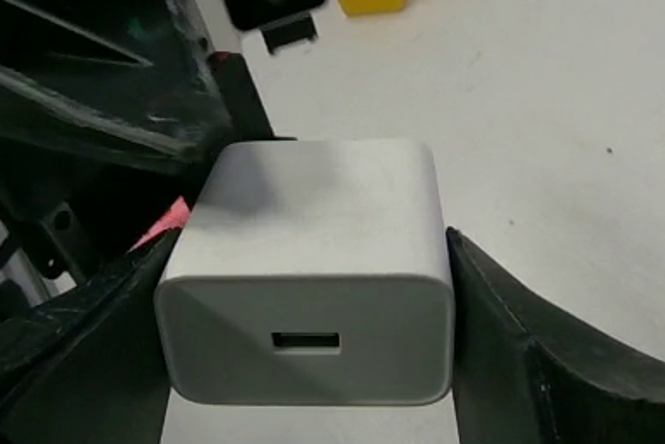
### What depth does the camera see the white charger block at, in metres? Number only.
0.132

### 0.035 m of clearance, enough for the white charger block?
No.

